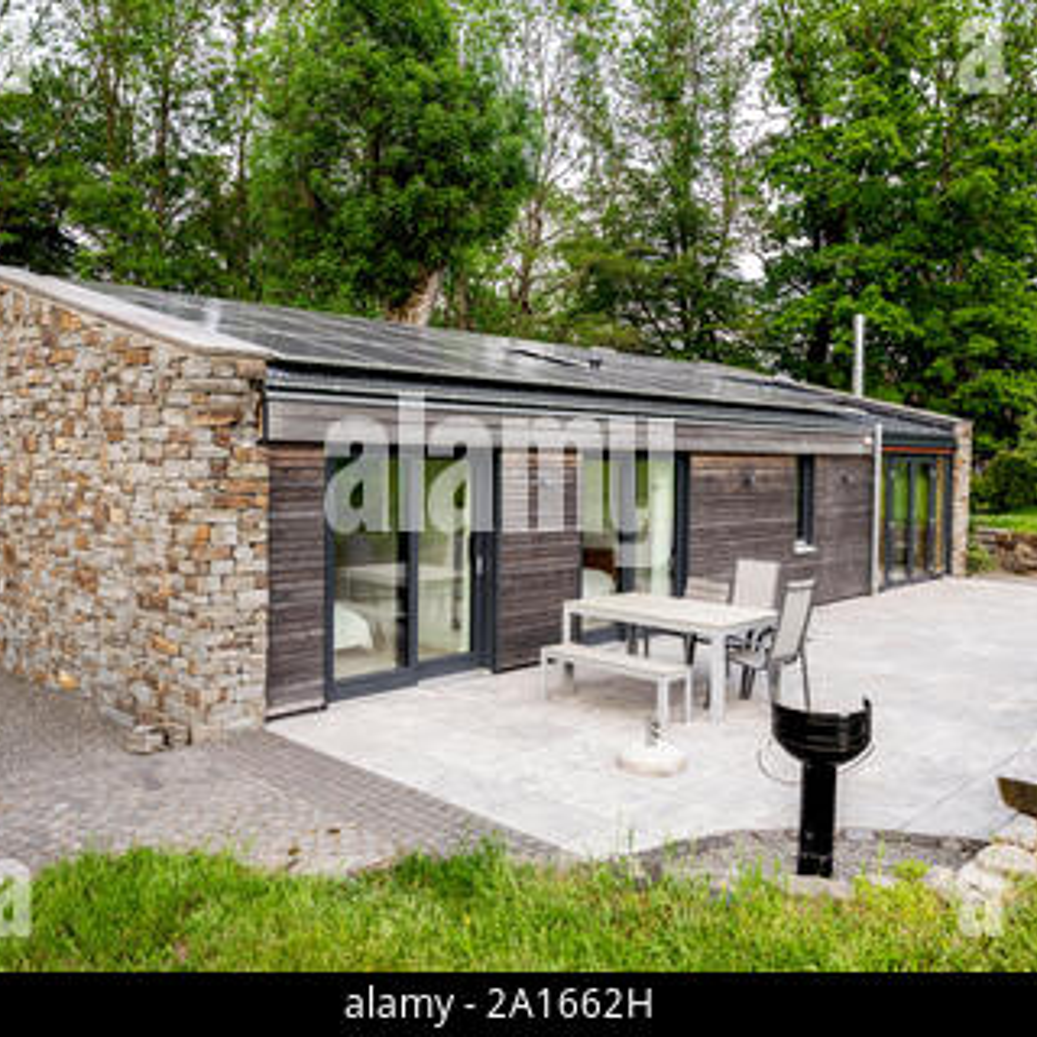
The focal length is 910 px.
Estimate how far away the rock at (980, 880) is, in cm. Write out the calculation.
Endpoints: (959, 868), (1008, 890)
Actual size ≈ 21.7 cm
Size in the image = √((1008 − 959)² + (890 − 868)²) = 54 px
Depth = focal length × actual size / size in the image = 910 × 21.7 / 54 = 365.7 cm
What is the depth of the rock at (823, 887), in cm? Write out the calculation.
Endpoints: (784, 885), (852, 890)
Actual size ≈ 28.5 cm
Size in the image = √((852 − 784)² + (890 − 885)²) = 68 px
Depth = focal length × actual size / size in the image = 910 × 28.5 / 68 = 381.4 cm
